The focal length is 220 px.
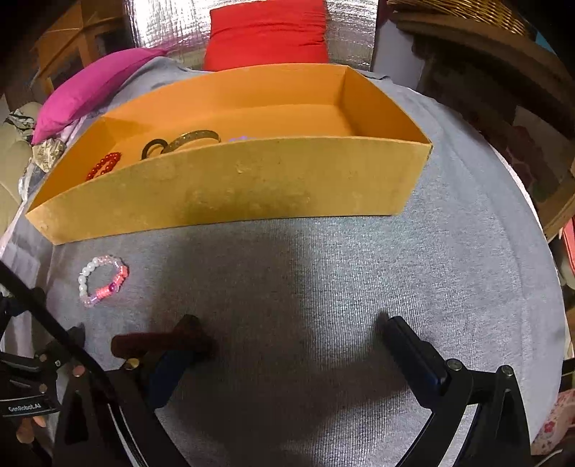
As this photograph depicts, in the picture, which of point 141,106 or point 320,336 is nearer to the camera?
point 320,336

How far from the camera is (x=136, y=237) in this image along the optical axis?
5.55 inches

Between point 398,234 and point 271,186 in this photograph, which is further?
point 398,234

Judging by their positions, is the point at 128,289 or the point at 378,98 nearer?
the point at 128,289

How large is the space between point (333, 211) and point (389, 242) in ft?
0.142

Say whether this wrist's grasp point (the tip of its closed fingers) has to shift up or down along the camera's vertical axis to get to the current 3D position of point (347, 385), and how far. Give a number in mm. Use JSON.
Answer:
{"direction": "down", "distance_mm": 30}

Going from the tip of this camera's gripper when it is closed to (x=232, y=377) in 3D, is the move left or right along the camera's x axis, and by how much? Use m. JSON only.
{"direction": "left", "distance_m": 0.031}

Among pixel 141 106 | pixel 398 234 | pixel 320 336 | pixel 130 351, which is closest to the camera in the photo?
pixel 130 351

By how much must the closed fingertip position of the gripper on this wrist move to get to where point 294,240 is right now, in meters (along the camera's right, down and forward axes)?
(0.001, -0.044, 0.008)

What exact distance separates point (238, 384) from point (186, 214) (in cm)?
10.8

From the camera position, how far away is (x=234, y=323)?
0.365 ft

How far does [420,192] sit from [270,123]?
0.171 m

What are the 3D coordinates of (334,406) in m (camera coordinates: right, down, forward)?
(0.021, 0.076, 0.090)

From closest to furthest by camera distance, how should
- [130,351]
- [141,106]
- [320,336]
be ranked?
[130,351] → [320,336] → [141,106]

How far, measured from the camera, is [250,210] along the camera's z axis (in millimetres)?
135

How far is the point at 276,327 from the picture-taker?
111 millimetres

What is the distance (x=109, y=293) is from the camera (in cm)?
11.6

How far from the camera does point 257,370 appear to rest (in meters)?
0.099

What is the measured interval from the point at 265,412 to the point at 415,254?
132 mm

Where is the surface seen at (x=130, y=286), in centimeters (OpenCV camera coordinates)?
(-11.0, 2.3, 12.1)

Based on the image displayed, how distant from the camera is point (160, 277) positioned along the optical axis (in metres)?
0.124

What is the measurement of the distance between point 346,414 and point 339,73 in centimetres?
32.6

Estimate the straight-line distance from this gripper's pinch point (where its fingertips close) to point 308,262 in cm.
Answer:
3.2

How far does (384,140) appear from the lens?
9.2cm

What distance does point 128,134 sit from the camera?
235 millimetres

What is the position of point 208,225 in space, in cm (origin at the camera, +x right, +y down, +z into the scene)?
(-5.7, -1.9, 14.3)

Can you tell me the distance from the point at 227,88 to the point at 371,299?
0.919 feet
